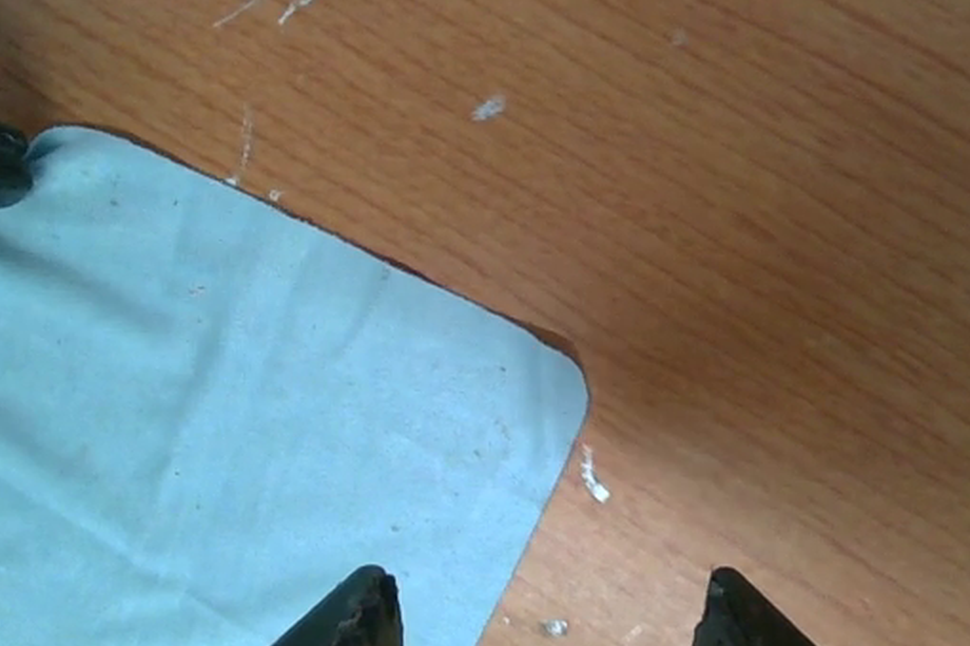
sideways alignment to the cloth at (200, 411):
left: 7.1 centimeters
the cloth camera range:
15.2 centimeters
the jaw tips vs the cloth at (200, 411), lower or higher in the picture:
lower
